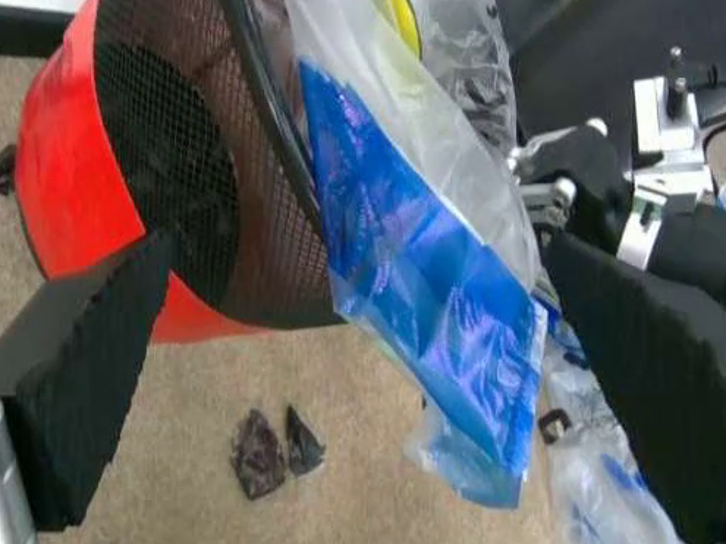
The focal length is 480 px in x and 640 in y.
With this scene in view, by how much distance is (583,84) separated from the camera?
724 millimetres

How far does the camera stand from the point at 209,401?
504 mm

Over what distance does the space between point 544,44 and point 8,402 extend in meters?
0.825

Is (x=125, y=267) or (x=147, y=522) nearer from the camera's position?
(x=125, y=267)

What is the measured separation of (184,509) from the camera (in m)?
0.457

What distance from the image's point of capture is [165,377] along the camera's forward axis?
482 millimetres

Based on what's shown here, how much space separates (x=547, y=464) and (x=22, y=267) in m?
0.778

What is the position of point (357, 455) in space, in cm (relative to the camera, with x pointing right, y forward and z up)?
(-0.9, 60.6, -17.2)

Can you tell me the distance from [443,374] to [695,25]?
0.661 metres

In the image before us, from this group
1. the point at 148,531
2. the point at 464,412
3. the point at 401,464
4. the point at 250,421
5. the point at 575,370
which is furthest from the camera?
the point at 575,370

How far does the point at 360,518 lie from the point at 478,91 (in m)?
0.417

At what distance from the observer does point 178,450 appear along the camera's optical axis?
18.47 inches

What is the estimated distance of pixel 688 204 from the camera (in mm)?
239

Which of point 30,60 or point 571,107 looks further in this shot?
point 571,107

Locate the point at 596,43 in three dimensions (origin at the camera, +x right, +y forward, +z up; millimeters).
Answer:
(334, 707, 248)

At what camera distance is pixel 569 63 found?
28.72 inches

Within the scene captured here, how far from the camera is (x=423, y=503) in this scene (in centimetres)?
65.0
